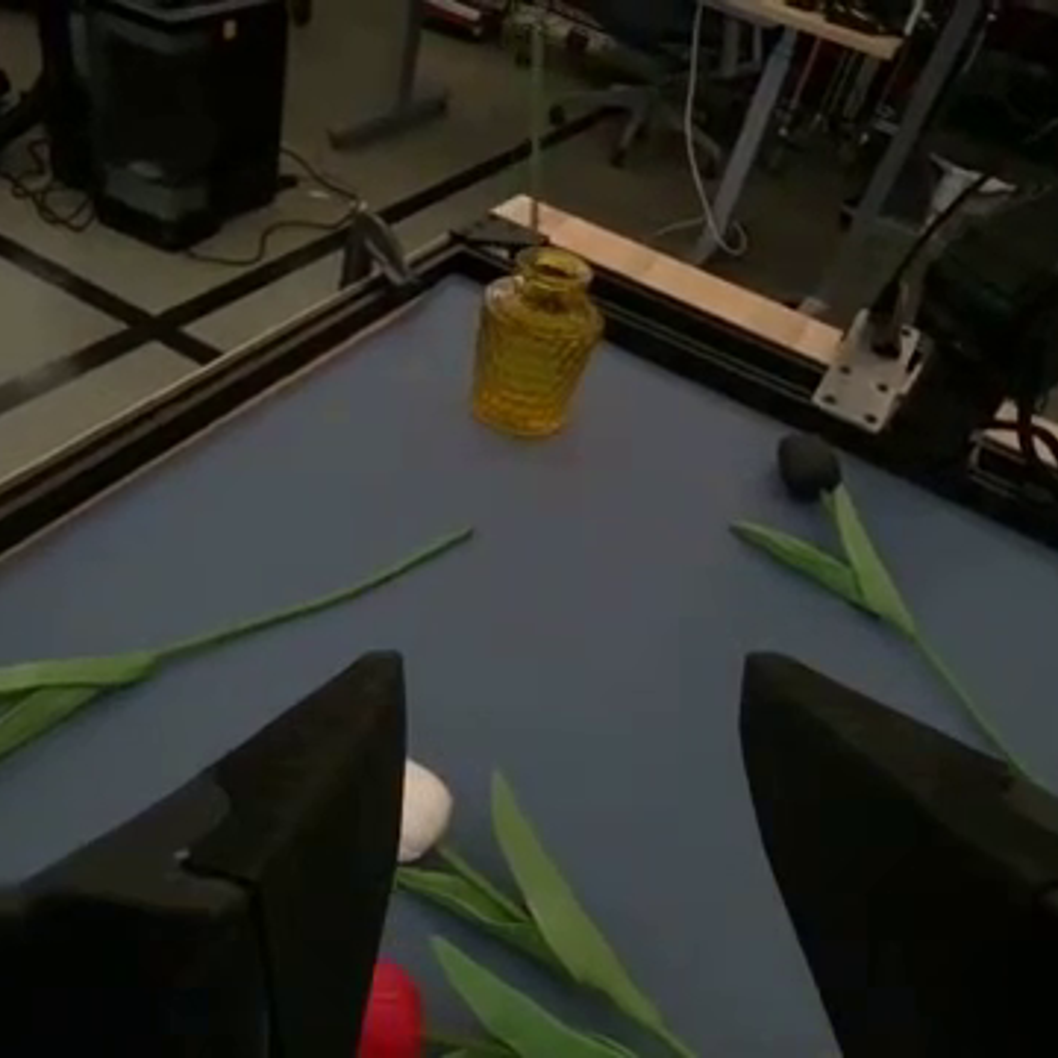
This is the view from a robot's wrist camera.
will need to grip the yellow vase, how wide is it

That'd be about 2.6 inches.

Could you tell me how long the yellow vase is in the real world?

That's around 4.5 inches.

